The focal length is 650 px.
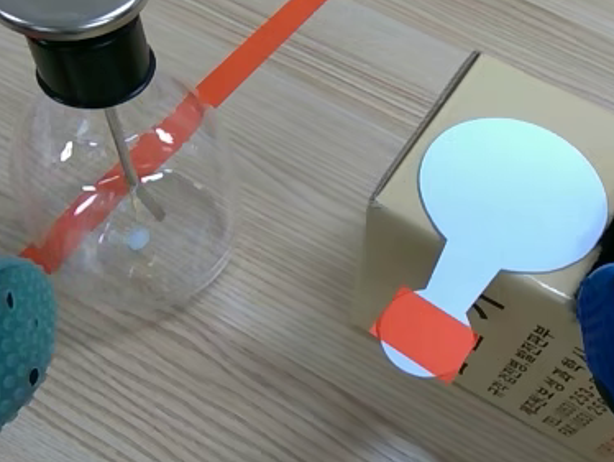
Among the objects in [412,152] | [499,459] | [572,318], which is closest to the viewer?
[572,318]

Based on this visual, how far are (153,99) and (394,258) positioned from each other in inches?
4.34

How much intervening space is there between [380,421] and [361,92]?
0.690ft

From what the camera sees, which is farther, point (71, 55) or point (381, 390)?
point (381, 390)

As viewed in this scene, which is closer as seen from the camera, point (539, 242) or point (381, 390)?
point (539, 242)

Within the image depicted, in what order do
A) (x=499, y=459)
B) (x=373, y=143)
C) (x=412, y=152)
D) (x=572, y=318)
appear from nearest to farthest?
(x=572, y=318), (x=412, y=152), (x=499, y=459), (x=373, y=143)

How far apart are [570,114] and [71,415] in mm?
255

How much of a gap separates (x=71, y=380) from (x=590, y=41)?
394 millimetres

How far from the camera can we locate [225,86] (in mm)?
411

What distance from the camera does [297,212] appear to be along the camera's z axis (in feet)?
1.180

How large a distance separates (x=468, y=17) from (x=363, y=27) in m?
0.077

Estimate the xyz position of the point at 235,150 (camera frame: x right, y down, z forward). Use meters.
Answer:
(-0.040, -0.046, 0.383)

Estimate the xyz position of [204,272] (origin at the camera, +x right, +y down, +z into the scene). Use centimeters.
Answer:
(-4.9, 2.0, 32.0)

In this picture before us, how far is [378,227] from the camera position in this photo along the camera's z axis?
0.776 feet

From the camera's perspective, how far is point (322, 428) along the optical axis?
295mm

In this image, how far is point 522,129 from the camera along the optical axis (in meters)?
0.253

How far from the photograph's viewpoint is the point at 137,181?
0.261 m

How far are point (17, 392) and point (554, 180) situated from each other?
200mm

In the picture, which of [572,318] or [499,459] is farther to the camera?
[499,459]

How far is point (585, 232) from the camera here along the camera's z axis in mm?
226

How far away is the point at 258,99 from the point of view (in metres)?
0.406

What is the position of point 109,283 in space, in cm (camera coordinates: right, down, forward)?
(-8.6, 2.4, 29.3)

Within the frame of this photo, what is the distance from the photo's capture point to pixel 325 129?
39.3 centimetres
